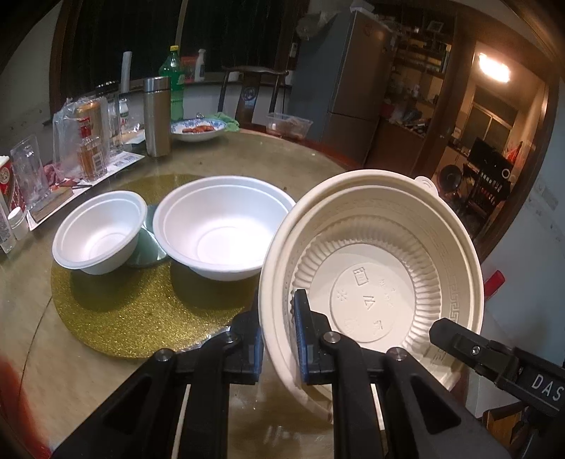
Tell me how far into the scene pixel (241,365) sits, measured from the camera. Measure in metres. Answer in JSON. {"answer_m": 0.067}
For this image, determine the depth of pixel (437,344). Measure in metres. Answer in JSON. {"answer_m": 0.095}
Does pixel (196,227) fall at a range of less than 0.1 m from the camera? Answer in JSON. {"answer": false}
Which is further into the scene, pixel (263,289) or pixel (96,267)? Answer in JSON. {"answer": "pixel (96,267)"}
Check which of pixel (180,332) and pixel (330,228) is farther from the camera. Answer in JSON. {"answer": "pixel (180,332)"}
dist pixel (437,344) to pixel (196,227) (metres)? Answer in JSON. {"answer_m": 0.254}
